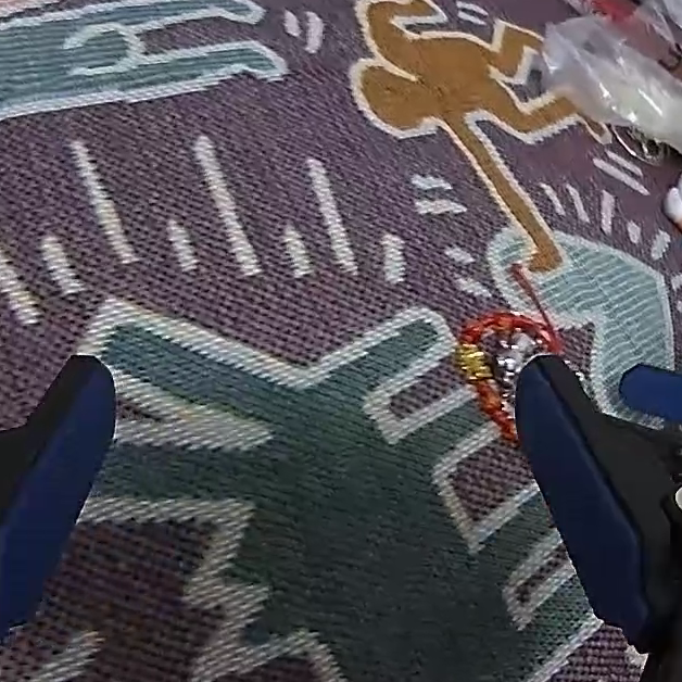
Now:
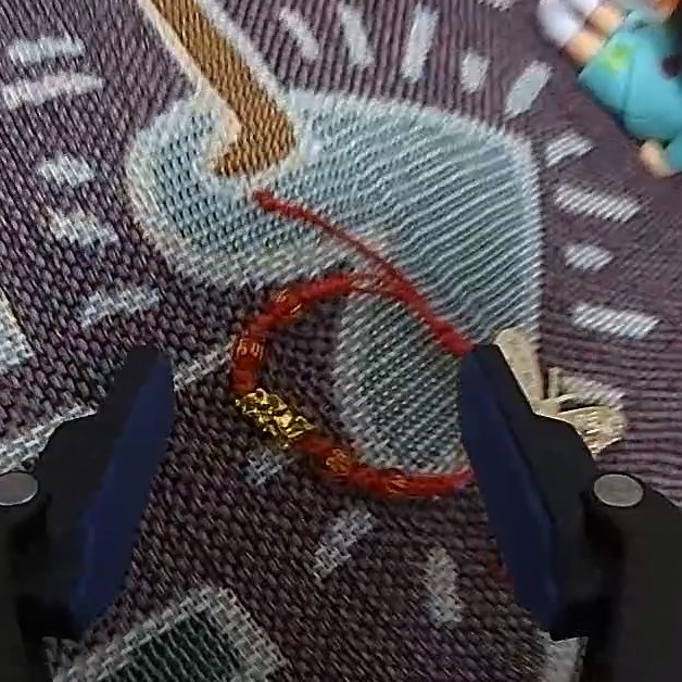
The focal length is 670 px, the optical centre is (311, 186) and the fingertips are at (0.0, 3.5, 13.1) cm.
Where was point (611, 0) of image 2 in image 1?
out of view
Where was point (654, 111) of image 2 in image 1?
out of view
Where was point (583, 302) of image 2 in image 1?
out of view
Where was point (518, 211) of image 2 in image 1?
[661, 311]
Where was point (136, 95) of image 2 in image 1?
[483, 219]
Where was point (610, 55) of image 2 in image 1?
out of view
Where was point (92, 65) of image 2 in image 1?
[458, 198]
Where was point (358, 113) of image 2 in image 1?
[587, 248]
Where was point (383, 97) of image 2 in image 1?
[596, 241]
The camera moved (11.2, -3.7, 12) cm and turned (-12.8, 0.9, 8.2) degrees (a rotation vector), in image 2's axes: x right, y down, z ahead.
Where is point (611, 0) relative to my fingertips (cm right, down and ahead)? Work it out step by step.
In image 1: out of view, so can't triangulate
Depth ~ 22.6 cm
Right of the camera ~ 11.3 cm
Down from the camera ~ -7.0 cm
Offset = (right, down, depth) - fingertips = (11.3, -7.0, 22.6) - (0.0, 3.5, 13.1) = (11.3, -10.5, 9.5) cm
Would the fingertips close on that exact spot? no
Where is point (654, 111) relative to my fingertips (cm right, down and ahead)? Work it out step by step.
In image 1: out of view, so can't triangulate
Depth ~ 19.7 cm
Right of the camera ~ 11.2 cm
Down from the camera ~ -2.5 cm
Offset = (right, down, depth) - fingertips = (11.2, -2.5, 19.7) - (0.0, 3.5, 13.1) = (11.2, -6.0, 6.6) cm
Would the fingertips close on that exact spot? no
